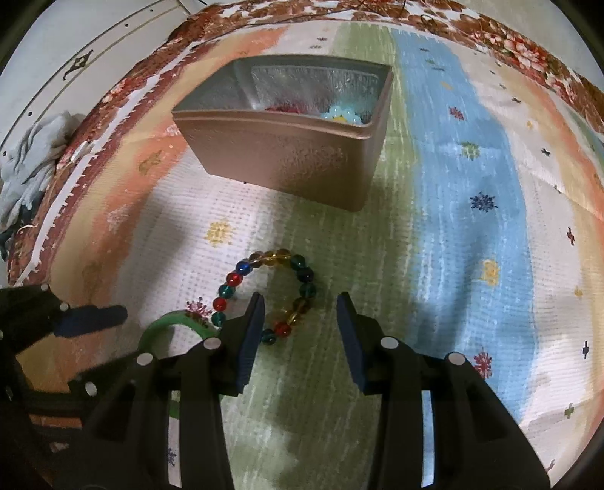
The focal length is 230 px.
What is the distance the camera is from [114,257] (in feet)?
0.53

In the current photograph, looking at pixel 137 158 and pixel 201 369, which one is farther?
pixel 137 158

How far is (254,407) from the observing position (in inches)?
4.41

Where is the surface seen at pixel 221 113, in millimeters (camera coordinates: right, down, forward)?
(-48, -77, 115)

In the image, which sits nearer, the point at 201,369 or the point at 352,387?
the point at 201,369

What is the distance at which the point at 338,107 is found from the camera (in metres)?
0.18

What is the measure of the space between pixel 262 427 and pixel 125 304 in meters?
0.14

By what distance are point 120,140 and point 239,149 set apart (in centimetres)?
30.2

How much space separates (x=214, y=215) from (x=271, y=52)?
1.070 ft

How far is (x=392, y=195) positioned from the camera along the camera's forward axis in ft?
0.51

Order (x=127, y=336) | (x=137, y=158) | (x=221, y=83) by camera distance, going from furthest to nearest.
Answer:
(x=137, y=158) > (x=221, y=83) > (x=127, y=336)

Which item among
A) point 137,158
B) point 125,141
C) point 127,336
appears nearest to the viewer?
point 127,336

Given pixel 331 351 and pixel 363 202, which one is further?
pixel 363 202

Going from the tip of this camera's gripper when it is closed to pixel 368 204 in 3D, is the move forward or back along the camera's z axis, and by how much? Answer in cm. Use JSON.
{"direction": "forward", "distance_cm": 2.6}

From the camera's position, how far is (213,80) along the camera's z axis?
0.491 ft

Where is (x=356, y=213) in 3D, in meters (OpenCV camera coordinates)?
(0.036, -0.021, 0.153)

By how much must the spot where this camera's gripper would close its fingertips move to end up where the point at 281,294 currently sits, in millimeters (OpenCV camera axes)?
(-14, -6, 10)

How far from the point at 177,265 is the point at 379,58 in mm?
367

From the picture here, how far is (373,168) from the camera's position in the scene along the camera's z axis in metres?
0.15

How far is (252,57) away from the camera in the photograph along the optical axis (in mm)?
153

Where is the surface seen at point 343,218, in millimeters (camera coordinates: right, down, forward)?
(28, -17, 153)

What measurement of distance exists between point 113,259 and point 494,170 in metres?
0.35

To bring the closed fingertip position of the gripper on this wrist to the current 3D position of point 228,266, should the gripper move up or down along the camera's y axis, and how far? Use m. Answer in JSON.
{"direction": "up", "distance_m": 0.021}

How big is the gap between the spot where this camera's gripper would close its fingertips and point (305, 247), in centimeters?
3.9

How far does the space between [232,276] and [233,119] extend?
9.6cm

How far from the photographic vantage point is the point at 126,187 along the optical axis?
0.661ft

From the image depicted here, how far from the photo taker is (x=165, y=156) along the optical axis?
0.689 feet
